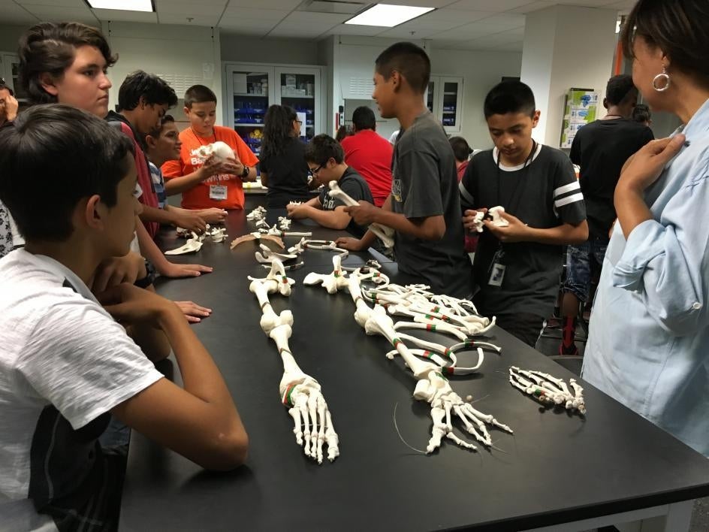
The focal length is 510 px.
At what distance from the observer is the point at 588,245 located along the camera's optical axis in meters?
3.43

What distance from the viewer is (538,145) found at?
6.66 ft

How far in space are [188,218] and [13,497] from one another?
71.5 inches

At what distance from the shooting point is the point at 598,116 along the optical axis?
571 centimetres

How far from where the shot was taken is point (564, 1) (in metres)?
5.23

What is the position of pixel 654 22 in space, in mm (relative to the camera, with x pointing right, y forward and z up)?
(661, 1121, 537)

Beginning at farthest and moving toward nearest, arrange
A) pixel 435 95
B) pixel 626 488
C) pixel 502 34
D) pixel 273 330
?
pixel 435 95
pixel 502 34
pixel 273 330
pixel 626 488

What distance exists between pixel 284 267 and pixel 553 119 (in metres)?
4.64

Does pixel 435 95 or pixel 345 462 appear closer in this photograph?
pixel 345 462

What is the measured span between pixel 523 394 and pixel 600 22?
5760 millimetres

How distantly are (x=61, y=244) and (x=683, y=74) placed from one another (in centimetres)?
133

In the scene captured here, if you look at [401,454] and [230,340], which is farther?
[230,340]

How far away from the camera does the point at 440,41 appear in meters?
7.65

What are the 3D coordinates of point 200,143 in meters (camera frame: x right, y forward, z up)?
(-1.01, 3.34, 0.81)

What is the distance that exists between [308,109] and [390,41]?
158cm

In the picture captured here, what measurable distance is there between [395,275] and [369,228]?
0.40 meters

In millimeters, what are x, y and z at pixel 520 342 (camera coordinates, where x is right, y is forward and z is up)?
(445, 1360, -204)

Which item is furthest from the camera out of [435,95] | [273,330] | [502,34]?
[435,95]

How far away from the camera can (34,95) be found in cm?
166

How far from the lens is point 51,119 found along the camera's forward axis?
0.87 meters

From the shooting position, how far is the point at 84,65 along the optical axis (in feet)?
5.59

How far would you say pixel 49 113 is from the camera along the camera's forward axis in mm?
882
